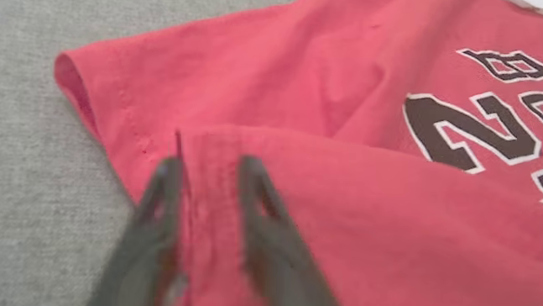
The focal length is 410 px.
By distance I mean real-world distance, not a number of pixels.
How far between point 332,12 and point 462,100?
0.08 m

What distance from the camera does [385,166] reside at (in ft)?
0.42

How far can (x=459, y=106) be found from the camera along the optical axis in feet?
0.70

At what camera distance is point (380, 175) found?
124mm

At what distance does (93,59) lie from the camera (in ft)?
0.40

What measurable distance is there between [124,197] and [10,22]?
8.5 centimetres

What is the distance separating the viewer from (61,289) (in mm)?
101

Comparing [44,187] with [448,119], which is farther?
[448,119]

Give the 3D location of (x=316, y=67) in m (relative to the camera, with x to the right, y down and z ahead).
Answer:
(0.019, -0.037, 0.179)

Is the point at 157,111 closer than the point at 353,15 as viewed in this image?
Yes

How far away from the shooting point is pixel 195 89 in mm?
145

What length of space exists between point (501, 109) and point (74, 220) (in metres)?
0.21

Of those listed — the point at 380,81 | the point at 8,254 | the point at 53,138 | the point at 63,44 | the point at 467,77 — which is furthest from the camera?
the point at 467,77

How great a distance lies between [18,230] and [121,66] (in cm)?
5.9

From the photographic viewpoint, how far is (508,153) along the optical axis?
0.676ft

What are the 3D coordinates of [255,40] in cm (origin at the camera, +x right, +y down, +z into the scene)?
(-0.7, -4.8, 17.4)

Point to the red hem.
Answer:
(209,249)

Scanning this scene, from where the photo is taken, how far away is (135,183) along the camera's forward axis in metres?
0.12
